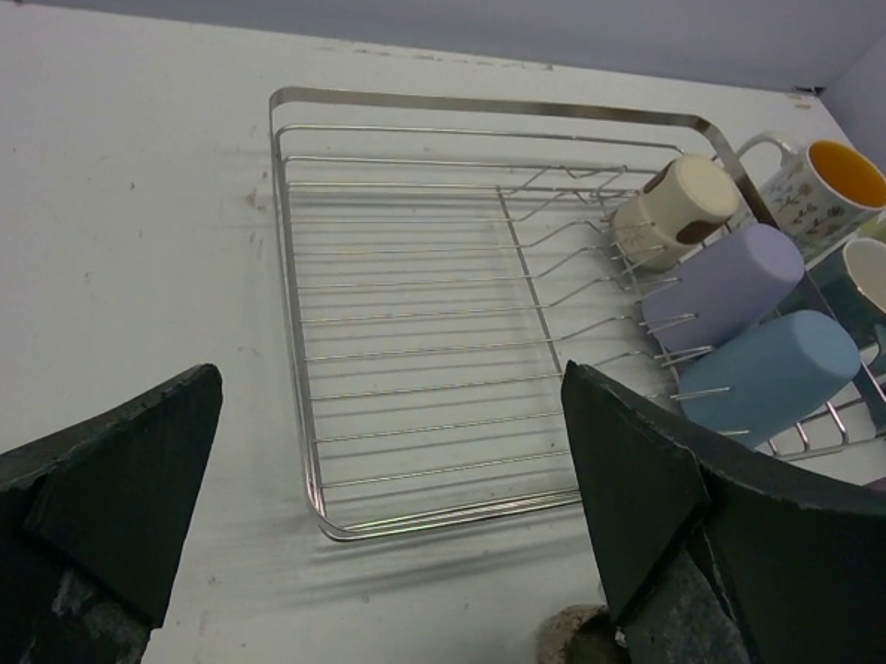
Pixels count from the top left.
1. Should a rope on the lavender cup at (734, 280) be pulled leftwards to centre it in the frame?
yes
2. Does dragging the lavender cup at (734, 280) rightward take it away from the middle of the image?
yes
